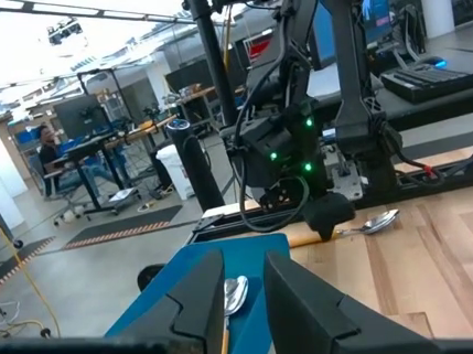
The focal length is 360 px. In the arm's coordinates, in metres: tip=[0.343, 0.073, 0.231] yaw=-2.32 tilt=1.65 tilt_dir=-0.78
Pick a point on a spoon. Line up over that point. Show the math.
Spoon: at (236, 285)
Where the gripper would land: below the picture
Gap right in the picture ≈ -0.046 m
Gap up in the picture ≈ 0.358 m
Picture right, in the arm's axes = (cos(yaw), sin(yaw)) = (cos(-2.32), sin(-2.32)) = (-0.681, -0.732)
Picture up, in the arm's axes = (-sin(yaw), cos(yaw)) = (0.732, -0.681)
Move = gap right · picture right + gap up · picture up = -0.046 · (-0.681, -0.732) + 0.358 · (0.732, -0.681) = (0.293, -0.210) m
Target = tip + move = (0.343, 0.073) + (0.293, -0.210) = (0.636, -0.137) m
Length of the move = √(0.293² + (-0.210)²) = 0.360 m
Lined up before the move (within 0.02 m)? 0.360 ≥ 0.02, so no
